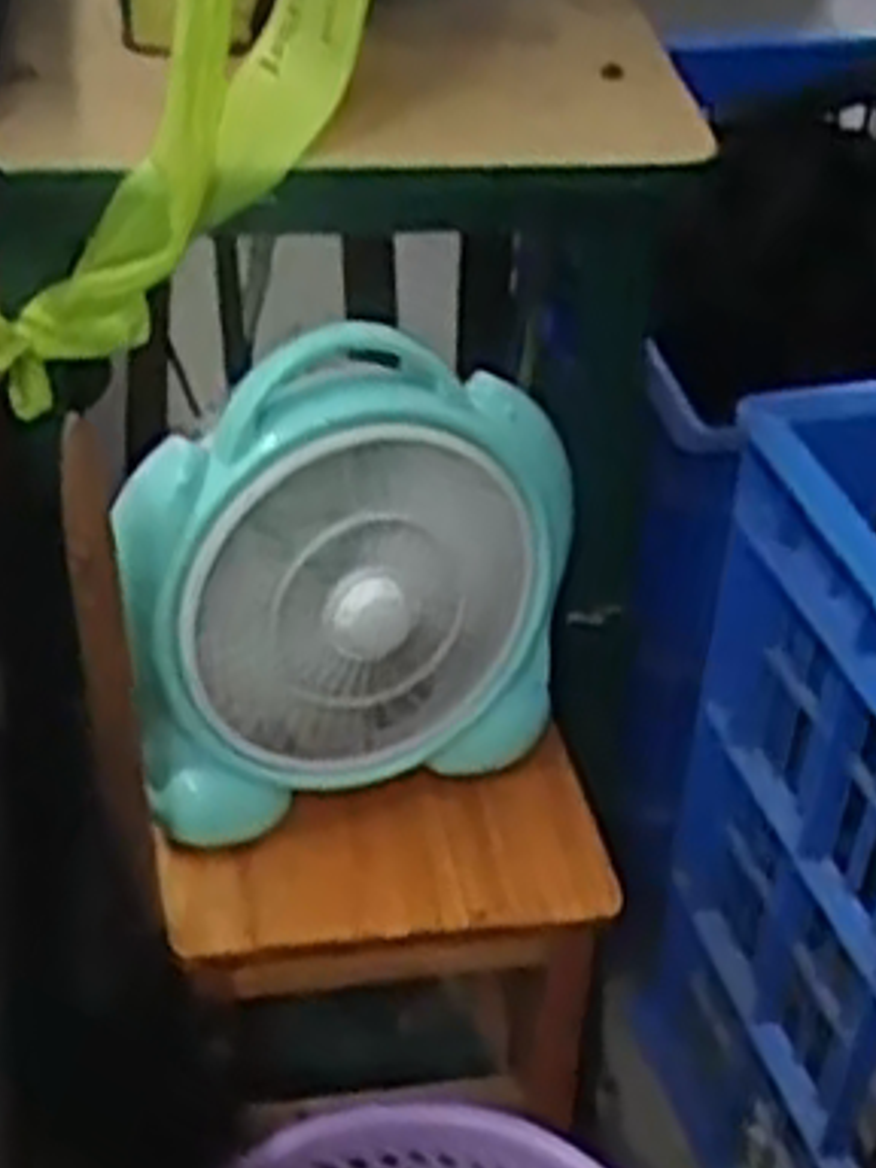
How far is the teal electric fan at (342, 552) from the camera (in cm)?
87.8
